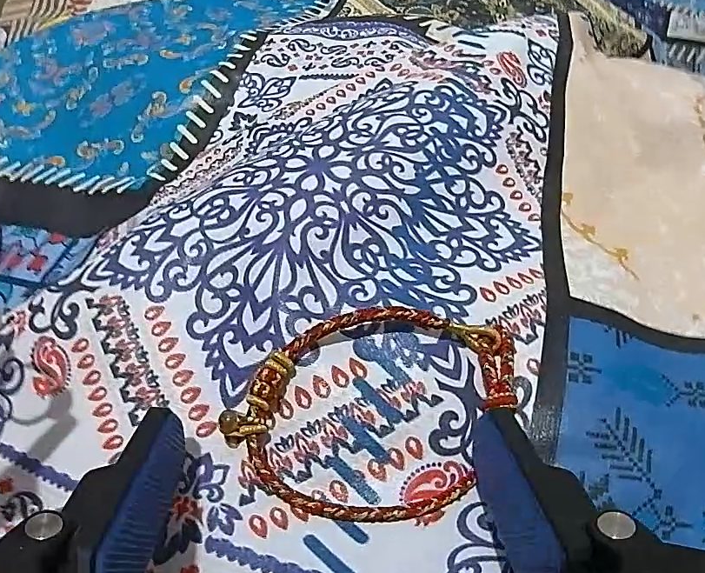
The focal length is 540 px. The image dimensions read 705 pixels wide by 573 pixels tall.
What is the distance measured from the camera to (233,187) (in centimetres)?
15.8

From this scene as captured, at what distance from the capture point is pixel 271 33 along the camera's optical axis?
27.7 cm

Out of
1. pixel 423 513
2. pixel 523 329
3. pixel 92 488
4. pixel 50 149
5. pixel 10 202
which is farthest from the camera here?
pixel 50 149

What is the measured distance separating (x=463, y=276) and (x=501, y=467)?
0.062 m

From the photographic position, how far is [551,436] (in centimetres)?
11.8

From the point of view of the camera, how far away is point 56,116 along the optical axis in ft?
0.873

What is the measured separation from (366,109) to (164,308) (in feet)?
0.312

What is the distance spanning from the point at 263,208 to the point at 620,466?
0.118m

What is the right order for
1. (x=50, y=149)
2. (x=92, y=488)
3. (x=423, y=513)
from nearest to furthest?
(x=92, y=488)
(x=423, y=513)
(x=50, y=149)

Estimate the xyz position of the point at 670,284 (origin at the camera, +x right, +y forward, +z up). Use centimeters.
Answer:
(10.5, 15.5, 0.1)

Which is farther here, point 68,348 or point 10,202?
point 10,202

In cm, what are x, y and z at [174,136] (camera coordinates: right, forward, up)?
(-8.7, 24.6, 7.3)

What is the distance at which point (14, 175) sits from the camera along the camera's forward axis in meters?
0.243

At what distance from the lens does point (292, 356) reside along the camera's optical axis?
130 mm

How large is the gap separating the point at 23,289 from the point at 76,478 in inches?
4.54

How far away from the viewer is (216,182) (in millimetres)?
165

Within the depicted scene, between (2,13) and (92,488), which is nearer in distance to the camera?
(92,488)

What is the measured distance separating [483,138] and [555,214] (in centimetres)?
3.6

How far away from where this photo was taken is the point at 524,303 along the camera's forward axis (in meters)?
0.140

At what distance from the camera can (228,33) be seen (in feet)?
0.961

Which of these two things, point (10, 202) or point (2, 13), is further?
point (2, 13)

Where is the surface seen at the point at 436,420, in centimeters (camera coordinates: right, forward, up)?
(2.0, 12.3, -3.1)

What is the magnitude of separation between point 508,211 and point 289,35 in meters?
0.175
